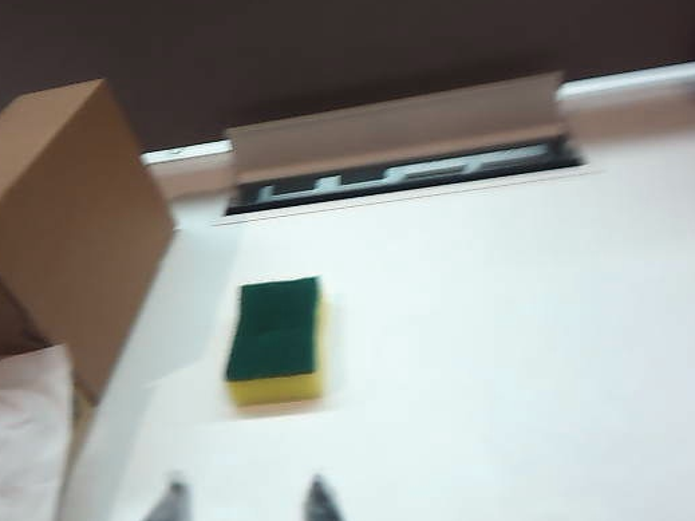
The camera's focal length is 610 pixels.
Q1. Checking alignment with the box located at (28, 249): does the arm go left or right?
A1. left

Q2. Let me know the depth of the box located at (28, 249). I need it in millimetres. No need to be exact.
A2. 429 mm

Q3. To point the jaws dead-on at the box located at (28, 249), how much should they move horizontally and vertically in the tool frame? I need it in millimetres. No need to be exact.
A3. 194 mm to the left, 143 mm down

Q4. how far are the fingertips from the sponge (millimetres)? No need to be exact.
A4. 351 mm

